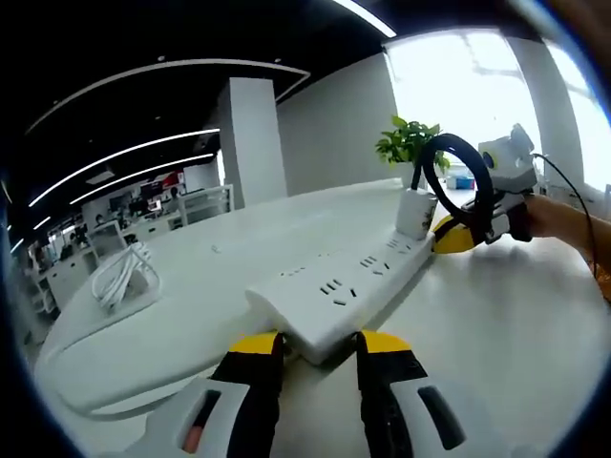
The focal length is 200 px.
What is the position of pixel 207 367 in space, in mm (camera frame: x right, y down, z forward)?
(-70, 84, 100)

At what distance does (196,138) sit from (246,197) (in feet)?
10.958

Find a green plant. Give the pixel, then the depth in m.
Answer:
(408,143), 0.745 m

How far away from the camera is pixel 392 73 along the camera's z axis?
5.717 feet

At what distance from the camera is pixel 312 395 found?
0.272 feet

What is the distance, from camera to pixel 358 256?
0.161 m

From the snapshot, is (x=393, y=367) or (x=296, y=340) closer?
(x=393, y=367)

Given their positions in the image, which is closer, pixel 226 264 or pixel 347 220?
pixel 226 264

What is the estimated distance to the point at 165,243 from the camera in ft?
1.612

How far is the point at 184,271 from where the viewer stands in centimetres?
26.7

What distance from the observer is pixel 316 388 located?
0.285ft

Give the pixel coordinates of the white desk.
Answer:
[516, 315]

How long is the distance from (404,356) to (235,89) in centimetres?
326.7

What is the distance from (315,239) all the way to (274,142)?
294.0 centimetres

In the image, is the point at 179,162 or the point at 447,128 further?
the point at 179,162

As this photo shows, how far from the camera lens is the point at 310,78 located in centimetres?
253.7

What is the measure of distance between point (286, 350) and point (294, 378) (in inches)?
0.86

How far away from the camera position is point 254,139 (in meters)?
2.583

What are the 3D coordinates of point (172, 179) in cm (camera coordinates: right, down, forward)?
(-375.7, -158.2, 421.1)
